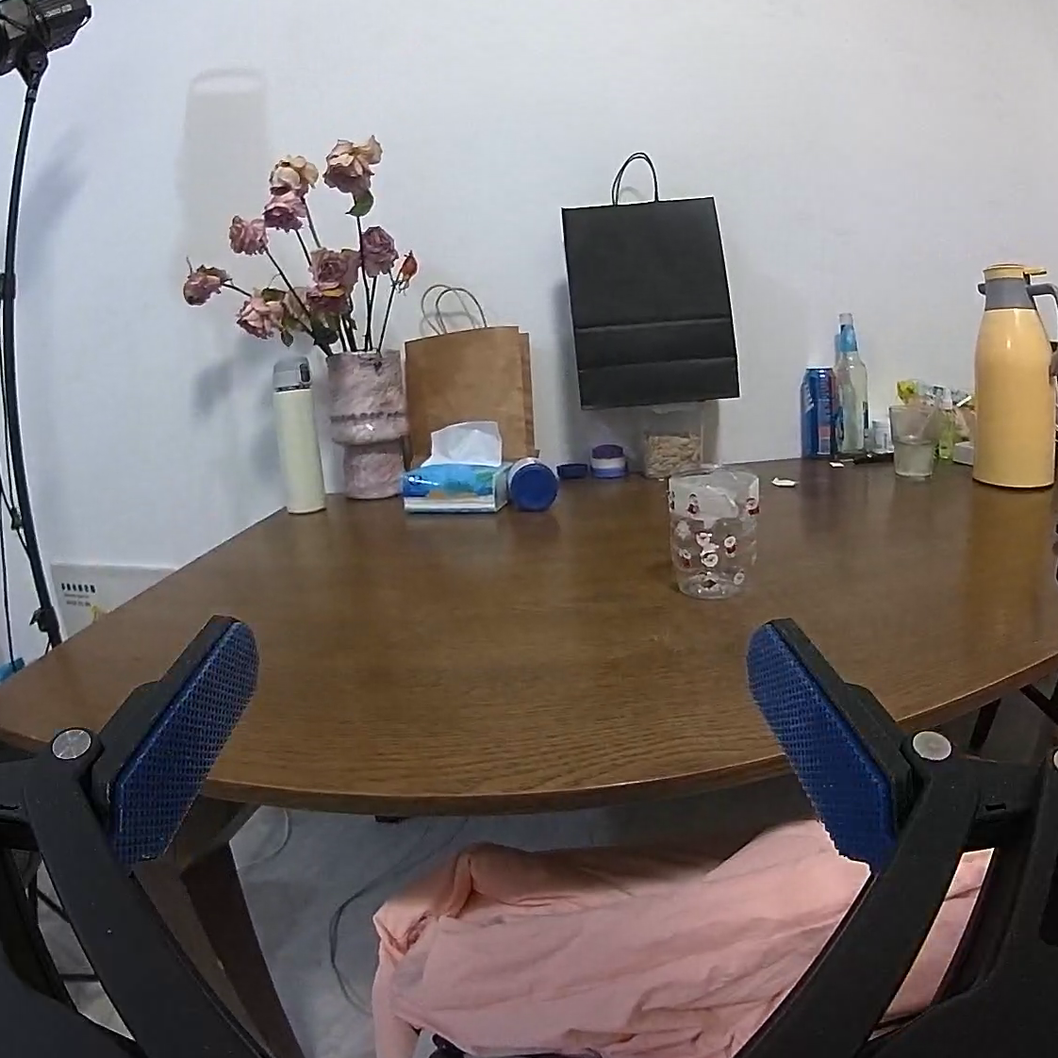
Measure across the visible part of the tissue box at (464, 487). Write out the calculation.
Actual size ≈ 14.3 cm
Endpoints: (403, 487), (506, 487)
Size in the image = 506 - 403 = 103 px
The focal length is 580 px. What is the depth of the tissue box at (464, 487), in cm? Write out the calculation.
Depth = focal length × actual size / size in the image = 580 × 14.3 / 103 = 80.5 cm
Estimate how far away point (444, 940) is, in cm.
20.6
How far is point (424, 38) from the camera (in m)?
0.92
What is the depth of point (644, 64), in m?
0.91
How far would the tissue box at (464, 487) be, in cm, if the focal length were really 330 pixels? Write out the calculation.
Depth = focal length × actual size / size in the image = 330 × 14.3 / 103 = 45.8 cm
